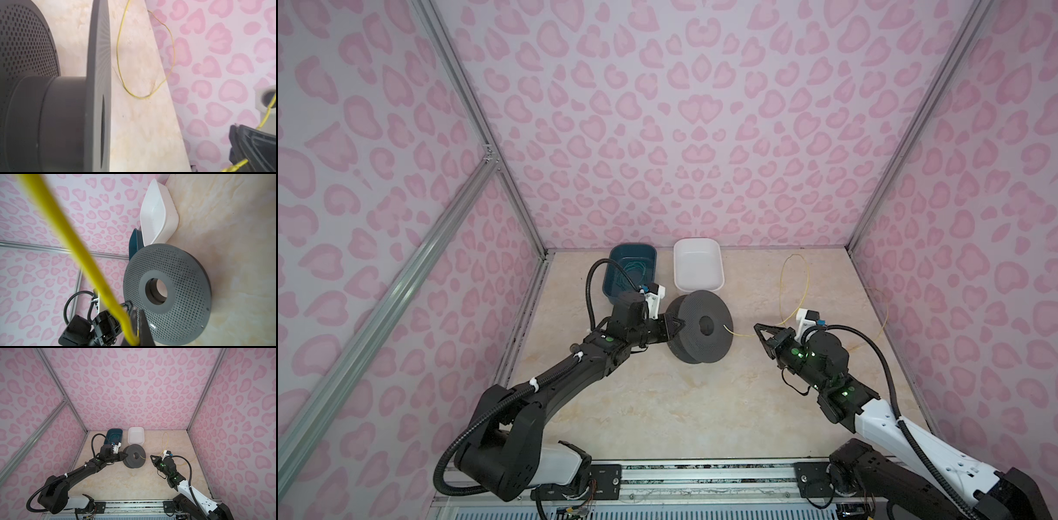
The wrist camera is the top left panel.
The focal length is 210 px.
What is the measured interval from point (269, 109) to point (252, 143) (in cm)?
9.5

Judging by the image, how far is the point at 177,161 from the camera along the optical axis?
2.071 feet

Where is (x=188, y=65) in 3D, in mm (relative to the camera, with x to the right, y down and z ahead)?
(151, -62, 743)

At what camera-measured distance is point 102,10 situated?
0.320 feet

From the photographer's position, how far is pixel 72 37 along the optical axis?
32.4cm

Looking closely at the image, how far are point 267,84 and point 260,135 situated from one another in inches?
19.75

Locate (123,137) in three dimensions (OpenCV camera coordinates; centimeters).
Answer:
(-3.1, 9.0, 40.0)

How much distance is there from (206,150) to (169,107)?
0.692 feet

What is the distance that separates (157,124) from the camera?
22.06 inches

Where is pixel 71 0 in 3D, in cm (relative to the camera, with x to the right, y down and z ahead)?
(-11.4, -13.7, 34.3)

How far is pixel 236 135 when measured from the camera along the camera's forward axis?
0.737 feet

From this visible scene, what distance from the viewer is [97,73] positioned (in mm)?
83

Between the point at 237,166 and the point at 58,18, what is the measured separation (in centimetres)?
27.9

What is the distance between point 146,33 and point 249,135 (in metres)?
0.46

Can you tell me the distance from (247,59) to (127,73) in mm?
390

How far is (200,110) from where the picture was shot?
752mm

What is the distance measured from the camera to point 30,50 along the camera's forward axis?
126 millimetres

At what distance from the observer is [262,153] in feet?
0.82
